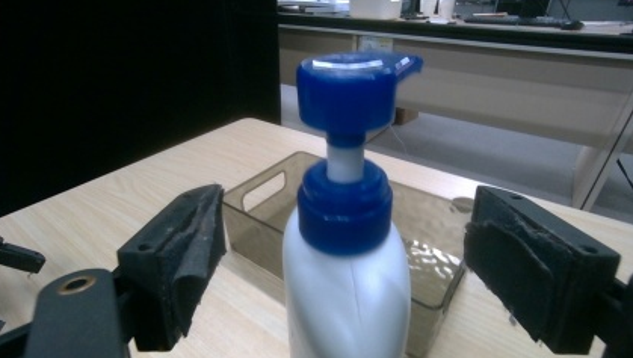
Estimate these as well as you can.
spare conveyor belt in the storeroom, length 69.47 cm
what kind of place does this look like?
An indoor office or lab
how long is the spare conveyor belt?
The spare conveyor belt is 69.47 cm long.
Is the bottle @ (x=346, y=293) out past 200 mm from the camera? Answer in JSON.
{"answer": false}
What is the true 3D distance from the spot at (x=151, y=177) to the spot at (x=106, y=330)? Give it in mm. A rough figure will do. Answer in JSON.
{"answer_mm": 578}
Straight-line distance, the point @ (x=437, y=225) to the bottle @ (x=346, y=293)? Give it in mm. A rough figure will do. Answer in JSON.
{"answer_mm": 318}
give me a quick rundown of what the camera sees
A white pump bottle with a blue top stands between two dark gripper fingers. Behind it is a translucent smoky tray on a light wood table. Further back there's another desk with assorted items on it, and a black panel fills the upper left.
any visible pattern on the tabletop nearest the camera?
It has a pale wood-grain look.
